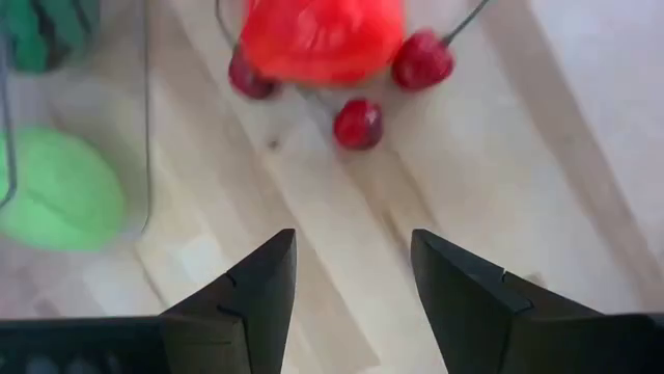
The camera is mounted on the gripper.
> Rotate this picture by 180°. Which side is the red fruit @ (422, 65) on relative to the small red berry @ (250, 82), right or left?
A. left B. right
A.
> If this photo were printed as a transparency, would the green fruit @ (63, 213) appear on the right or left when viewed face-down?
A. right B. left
A.
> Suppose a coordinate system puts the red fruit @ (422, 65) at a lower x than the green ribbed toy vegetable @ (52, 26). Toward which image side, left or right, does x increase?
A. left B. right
A.
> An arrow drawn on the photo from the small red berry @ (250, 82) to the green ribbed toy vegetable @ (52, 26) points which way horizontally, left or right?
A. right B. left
B.
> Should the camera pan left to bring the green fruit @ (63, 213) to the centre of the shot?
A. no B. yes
B.
